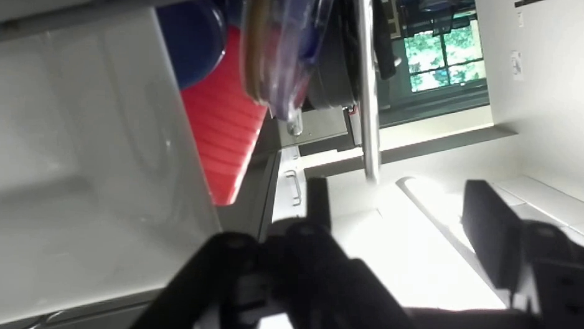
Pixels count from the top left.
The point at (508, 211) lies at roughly 13.6 cm from the camera.
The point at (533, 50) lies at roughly 404.0 cm from the camera.
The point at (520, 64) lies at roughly 428.1 cm from the camera.
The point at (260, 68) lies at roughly 16.1 cm from the camera.
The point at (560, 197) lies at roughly 393.2 cm from the camera.
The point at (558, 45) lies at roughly 369.7 cm from the camera.
